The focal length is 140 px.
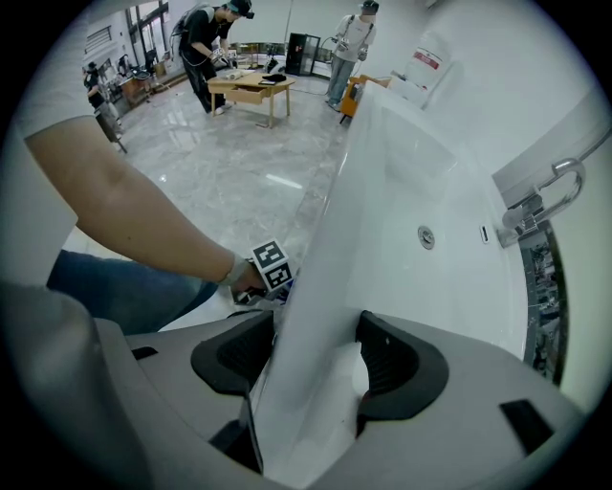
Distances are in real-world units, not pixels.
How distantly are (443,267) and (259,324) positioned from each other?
42.9cm

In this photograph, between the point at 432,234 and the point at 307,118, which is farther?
the point at 307,118

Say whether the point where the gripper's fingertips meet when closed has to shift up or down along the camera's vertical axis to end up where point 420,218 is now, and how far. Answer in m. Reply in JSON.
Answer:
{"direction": "up", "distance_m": 0.120}

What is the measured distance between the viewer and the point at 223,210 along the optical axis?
2.951ft

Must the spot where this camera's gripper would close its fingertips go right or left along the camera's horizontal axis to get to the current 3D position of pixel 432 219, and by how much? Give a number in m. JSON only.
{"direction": "right", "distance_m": 0.349}

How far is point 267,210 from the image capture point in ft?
3.102

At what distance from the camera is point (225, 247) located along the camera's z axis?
2.730 feet

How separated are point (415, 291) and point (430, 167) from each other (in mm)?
394

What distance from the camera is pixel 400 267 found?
0.881 feet

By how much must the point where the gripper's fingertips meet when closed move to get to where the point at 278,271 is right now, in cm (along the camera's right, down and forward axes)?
(-5.9, 0.2, 17.8)

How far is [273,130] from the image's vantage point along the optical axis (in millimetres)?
1232

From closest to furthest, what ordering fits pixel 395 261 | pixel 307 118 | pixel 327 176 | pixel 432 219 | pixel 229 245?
pixel 395 261 → pixel 432 219 → pixel 229 245 → pixel 327 176 → pixel 307 118

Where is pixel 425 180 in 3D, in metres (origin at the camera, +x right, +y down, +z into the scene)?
(0.364, -0.204, 0.371)

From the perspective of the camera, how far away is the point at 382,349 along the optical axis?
0.202ft

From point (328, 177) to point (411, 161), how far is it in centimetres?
82.6

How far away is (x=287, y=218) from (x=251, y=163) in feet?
1.996

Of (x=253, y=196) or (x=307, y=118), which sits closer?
(x=253, y=196)

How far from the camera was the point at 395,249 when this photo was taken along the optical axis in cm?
28.0

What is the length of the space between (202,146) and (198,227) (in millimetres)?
907

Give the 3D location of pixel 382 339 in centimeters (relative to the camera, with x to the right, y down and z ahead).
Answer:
(3.7, 5.0, 6.3)

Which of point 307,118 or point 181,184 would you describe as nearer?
point 181,184

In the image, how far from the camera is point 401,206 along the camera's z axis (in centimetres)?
32.3

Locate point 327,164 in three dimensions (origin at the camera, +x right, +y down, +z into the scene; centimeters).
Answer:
(14.0, -69.5, 115.9)

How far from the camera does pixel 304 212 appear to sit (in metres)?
0.977

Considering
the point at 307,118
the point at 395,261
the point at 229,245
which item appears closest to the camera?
the point at 395,261

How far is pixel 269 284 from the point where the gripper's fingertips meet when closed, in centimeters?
19.8

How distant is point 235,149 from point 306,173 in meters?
0.705
